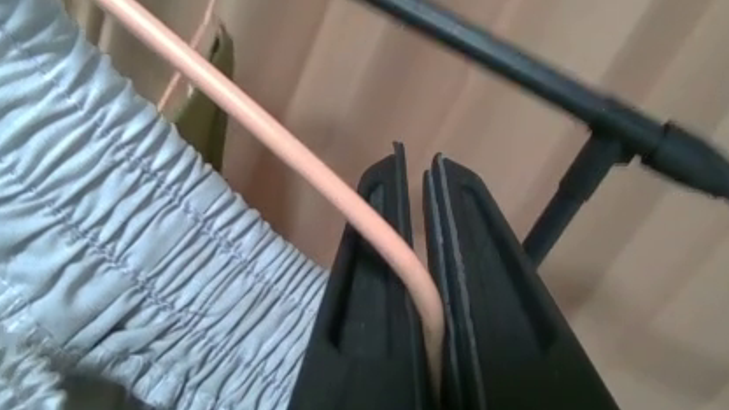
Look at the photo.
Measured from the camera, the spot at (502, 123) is 23.2 in away.
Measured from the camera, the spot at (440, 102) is 23.5 in away.
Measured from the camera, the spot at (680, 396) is 26.8 in away.
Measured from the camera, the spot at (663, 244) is 23.6 in away.
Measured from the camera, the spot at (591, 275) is 25.3 in away.
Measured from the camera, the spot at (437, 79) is 23.1 in away.
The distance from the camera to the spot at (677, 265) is 23.9 in.
